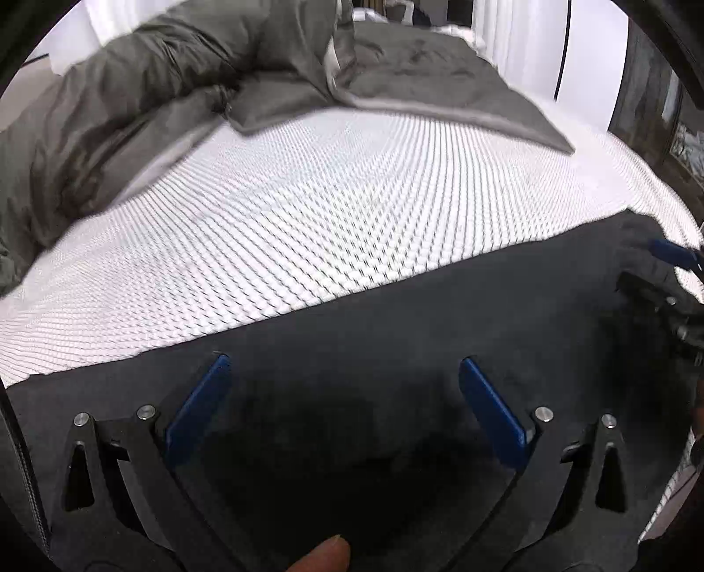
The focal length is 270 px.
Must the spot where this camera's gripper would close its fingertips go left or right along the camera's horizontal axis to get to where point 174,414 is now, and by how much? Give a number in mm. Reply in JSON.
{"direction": "left", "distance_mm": 55}

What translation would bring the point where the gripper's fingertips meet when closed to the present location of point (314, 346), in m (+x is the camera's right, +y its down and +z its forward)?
(-0.018, 0.003, 0.025)

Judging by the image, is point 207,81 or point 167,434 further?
point 207,81

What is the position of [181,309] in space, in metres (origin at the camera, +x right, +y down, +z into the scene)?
(-0.126, 0.022, 0.181)

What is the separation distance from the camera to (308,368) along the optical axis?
5.80 inches

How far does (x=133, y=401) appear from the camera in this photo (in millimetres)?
129

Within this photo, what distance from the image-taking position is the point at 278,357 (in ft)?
0.500

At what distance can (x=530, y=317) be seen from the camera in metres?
0.156

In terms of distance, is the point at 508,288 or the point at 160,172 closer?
the point at 508,288

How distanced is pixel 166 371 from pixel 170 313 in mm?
51

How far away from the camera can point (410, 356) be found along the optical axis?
147 millimetres

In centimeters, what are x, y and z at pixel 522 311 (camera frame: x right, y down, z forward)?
(12.1, 2.1, 15.9)

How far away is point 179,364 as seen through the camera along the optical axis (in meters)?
0.150

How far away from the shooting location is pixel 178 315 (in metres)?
0.177

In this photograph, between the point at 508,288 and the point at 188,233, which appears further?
the point at 188,233

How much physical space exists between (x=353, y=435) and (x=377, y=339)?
5.7 cm

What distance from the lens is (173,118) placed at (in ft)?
1.221

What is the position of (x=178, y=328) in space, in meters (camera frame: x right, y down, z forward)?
(-0.123, 0.035, 0.170)

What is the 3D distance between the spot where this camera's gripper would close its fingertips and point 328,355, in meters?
0.024

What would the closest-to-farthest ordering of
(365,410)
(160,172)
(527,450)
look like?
1. (527,450)
2. (365,410)
3. (160,172)

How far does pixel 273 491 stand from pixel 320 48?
653 mm

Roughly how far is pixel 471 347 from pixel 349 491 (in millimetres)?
105

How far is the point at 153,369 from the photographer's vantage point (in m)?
0.147

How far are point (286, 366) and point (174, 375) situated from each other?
0.256 feet

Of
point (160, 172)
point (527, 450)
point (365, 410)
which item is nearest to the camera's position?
point (527, 450)

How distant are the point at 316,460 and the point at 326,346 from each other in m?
0.066

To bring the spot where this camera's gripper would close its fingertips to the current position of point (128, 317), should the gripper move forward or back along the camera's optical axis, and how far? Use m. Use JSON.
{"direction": "forward", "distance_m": 0.049}
